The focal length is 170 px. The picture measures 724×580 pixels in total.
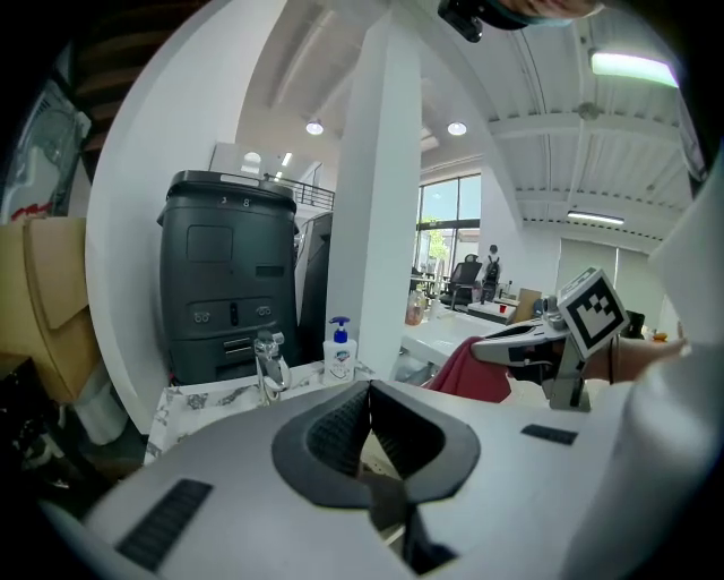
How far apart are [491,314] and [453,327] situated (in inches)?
32.20

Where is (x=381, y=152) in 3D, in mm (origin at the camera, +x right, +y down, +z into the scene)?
(48, -409, 409)

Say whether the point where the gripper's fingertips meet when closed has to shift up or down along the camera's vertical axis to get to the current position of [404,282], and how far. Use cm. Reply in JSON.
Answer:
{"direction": "up", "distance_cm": 9.2}

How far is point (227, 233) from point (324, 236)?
1.616 ft

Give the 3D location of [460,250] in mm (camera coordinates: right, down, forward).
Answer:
(2968, -1340, 4814)

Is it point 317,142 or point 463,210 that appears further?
point 463,210

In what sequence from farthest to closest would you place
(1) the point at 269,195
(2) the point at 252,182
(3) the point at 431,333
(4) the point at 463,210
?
(4) the point at 463,210 → (3) the point at 431,333 → (1) the point at 269,195 → (2) the point at 252,182

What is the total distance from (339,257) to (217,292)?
44.8 cm

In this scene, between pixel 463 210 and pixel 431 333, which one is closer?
pixel 431 333

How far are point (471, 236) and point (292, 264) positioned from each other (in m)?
5.408

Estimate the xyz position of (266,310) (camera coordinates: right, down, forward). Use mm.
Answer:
(-392, 67, 623)

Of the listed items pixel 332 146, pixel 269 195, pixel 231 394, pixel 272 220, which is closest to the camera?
pixel 231 394

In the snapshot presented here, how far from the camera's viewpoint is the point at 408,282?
1.917ft

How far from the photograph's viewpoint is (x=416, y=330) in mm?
757

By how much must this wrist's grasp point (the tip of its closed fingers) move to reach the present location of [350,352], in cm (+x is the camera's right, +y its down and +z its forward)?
(-4.1, 7.8, 25.9)

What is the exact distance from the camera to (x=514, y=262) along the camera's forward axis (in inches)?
135.99

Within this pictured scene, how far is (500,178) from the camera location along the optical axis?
313.5 cm

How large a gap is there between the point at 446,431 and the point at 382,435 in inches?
2.14

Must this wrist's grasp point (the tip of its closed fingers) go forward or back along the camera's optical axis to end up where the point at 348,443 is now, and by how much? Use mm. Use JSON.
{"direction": "back", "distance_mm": 33}

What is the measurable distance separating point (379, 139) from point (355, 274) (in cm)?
40.8

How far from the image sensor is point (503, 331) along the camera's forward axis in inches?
7.92

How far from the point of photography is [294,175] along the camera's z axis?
4.397m

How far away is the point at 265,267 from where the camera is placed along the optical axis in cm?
59.6

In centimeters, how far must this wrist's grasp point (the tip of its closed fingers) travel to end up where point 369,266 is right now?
37.8

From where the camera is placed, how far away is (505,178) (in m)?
3.039

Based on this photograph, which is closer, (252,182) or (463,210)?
(252,182)

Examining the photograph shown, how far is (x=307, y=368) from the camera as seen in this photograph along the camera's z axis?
377 millimetres
